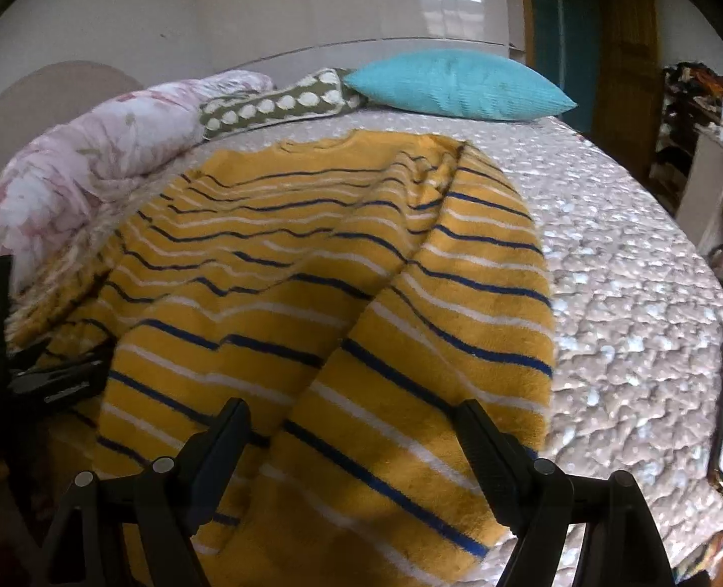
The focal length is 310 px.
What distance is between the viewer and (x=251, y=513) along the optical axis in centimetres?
9.6

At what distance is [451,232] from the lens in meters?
0.207

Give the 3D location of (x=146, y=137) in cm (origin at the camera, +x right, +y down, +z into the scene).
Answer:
(-49.2, -37.8, 52.3)

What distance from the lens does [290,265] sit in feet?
0.692

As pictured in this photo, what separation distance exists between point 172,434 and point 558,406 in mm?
200

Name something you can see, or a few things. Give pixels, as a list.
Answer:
- bed (634, 283)

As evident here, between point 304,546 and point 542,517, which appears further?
point 304,546

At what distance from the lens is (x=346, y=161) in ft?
1.138

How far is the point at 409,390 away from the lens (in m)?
0.121

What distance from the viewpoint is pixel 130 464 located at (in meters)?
0.110

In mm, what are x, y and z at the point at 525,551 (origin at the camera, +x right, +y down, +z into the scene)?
(34, 51, 39)

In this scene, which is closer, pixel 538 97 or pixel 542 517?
pixel 542 517

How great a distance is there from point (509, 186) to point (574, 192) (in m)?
0.115

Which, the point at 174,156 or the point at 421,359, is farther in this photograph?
the point at 174,156

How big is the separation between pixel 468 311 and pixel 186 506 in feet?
0.500

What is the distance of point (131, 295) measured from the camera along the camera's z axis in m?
0.218

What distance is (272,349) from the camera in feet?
0.447

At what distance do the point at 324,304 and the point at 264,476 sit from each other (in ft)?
0.278
